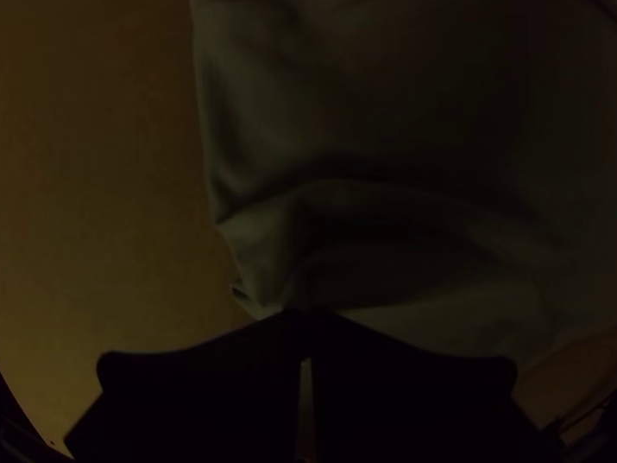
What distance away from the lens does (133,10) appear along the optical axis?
97 millimetres

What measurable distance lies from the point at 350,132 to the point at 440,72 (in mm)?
48

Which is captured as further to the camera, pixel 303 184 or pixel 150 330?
pixel 150 330

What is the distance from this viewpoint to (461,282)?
0.415 feet

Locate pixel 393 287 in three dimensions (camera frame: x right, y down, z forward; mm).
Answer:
(37, 24, 126)

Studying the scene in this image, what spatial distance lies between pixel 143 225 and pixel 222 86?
0.241 ft

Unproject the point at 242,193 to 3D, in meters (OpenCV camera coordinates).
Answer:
(-0.026, -0.015, 0.114)

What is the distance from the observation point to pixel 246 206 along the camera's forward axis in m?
0.115

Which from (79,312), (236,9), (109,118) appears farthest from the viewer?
(79,312)

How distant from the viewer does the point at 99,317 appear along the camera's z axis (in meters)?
0.137

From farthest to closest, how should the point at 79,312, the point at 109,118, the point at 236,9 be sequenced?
1. the point at 79,312
2. the point at 109,118
3. the point at 236,9

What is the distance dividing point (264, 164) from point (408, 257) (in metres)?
0.072

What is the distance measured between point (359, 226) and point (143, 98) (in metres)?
0.113

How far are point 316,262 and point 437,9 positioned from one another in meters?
0.126

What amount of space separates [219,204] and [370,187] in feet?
0.201

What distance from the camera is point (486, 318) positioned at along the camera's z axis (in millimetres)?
137

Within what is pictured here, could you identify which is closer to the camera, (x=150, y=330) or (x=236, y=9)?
(x=236, y=9)

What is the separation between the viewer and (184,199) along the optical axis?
12.4 centimetres

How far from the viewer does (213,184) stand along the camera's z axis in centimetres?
11.7

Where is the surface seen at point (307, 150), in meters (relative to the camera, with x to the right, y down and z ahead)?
(0.000, -0.030, 0.110)

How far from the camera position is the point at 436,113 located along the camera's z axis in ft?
0.356

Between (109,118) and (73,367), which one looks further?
(73,367)

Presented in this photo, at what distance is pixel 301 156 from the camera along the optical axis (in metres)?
0.110
